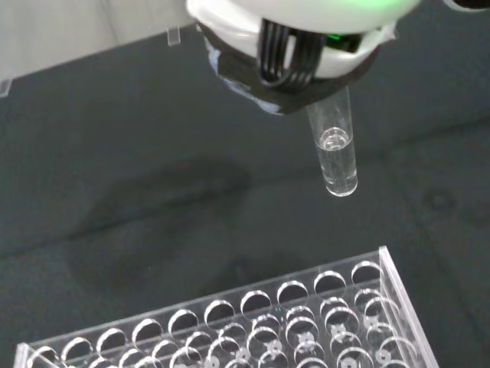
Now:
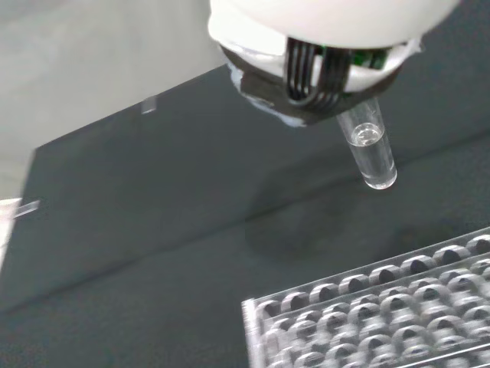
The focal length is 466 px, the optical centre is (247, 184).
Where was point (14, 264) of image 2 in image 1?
out of view
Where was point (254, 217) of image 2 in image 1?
[84, 233]
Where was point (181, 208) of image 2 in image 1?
[4, 215]
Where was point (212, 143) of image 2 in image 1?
[58, 142]
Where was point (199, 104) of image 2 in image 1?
[55, 95]
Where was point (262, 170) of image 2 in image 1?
[106, 179]
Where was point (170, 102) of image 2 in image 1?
[24, 89]
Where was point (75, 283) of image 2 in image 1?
out of view
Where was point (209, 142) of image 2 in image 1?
[55, 140]
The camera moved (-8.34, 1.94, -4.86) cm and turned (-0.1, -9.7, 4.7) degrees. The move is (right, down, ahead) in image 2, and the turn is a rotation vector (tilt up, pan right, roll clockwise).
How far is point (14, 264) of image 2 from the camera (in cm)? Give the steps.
In image 1: out of view, so can't triangulate
Estimated depth ≈ 65.1 cm
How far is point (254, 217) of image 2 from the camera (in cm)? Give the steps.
In image 1: (84, 233)
Lens distortion: small
With the camera's turn undone = (84, 233) rotated by (0.1, 9.7, -4.7) degrees = (173, 240)
Disparity in x = 173 - 254 = -81 px
Pixels from centre = 173 - 247 = -74 px
Depth = (focal length × move right - pixels from centre × move ahead) / disparity = (466 × (-8.34) - (-74) × (-4.86)) / (-81) = (-3886.44 - 359.64) / (-81) = -4246.08 / (-81) = 52.4 cm
